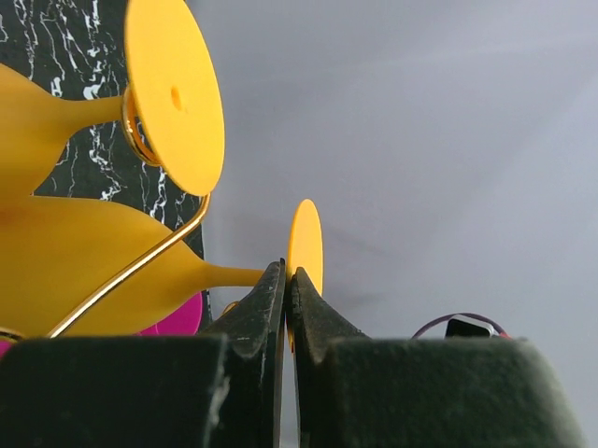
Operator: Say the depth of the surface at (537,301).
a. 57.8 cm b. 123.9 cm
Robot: a. 57.8 cm
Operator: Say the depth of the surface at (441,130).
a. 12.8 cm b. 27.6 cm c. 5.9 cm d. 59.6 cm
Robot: d. 59.6 cm
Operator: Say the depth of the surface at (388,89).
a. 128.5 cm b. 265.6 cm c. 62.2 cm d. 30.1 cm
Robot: c. 62.2 cm
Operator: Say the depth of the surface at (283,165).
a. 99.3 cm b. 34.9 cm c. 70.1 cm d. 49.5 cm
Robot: c. 70.1 cm
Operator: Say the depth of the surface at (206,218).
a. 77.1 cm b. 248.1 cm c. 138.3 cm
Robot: a. 77.1 cm
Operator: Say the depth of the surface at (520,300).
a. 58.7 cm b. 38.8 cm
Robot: a. 58.7 cm
